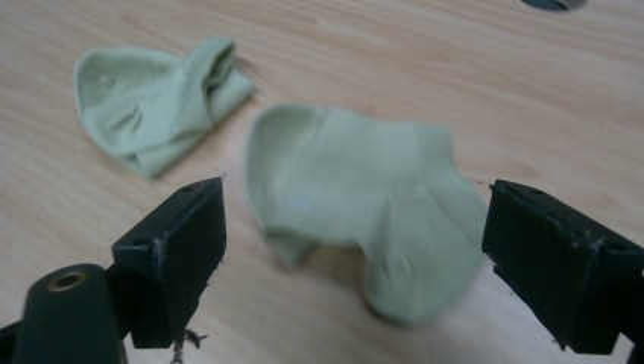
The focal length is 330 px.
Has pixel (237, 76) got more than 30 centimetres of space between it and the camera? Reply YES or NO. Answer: NO
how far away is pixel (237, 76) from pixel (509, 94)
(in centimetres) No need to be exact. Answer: 17
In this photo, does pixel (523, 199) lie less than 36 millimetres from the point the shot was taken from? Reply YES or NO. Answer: NO
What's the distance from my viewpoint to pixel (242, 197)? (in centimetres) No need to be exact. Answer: 17
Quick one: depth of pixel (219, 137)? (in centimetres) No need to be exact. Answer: 19
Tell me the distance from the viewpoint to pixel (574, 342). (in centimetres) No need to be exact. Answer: 7
